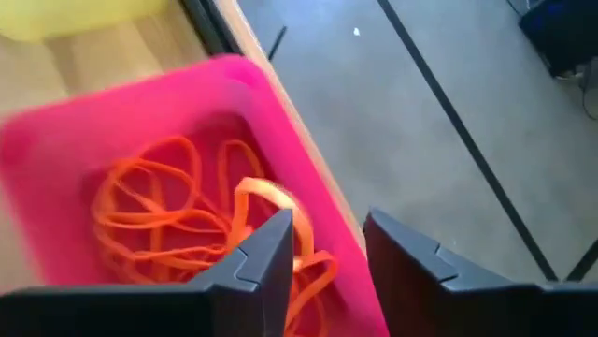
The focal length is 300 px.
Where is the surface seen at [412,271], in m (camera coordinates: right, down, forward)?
(0.025, 0.023, 0.069)

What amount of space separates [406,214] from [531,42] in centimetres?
170.7

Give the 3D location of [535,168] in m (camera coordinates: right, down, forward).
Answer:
(1.295, 0.005, 1.685)

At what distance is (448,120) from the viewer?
154.6 cm

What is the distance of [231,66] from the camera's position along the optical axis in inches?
6.63

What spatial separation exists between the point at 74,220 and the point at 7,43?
0.125 meters

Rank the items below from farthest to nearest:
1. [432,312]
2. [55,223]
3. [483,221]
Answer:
[483,221], [55,223], [432,312]

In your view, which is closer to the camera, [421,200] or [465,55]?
[421,200]

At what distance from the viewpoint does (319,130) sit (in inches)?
49.61

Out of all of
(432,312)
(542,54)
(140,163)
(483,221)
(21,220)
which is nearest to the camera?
(432,312)

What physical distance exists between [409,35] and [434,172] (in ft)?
2.537

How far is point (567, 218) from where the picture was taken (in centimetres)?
166.4

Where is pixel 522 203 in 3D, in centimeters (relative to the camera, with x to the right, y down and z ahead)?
(113.4, 18.5, 156.6)

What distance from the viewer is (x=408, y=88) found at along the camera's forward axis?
4.953ft

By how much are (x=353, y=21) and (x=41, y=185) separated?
1.608m

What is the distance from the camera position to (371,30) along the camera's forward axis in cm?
153.9

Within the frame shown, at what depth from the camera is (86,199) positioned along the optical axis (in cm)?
17.4

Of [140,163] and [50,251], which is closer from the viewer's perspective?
[50,251]

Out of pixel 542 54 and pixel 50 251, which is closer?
pixel 50 251

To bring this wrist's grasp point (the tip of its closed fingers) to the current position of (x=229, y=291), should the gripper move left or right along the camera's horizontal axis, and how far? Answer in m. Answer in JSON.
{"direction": "left", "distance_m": 0.020}

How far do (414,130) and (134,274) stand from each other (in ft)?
4.702

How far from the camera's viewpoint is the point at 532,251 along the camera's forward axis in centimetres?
148.8

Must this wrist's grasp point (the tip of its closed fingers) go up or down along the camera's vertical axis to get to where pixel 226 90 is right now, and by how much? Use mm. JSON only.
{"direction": "up", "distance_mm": 66}

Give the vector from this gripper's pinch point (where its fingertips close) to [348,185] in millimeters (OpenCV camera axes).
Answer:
(164, 53, 1120)

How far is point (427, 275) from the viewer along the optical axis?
63 mm

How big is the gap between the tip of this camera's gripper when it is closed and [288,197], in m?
0.088

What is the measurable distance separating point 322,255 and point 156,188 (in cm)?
11.1
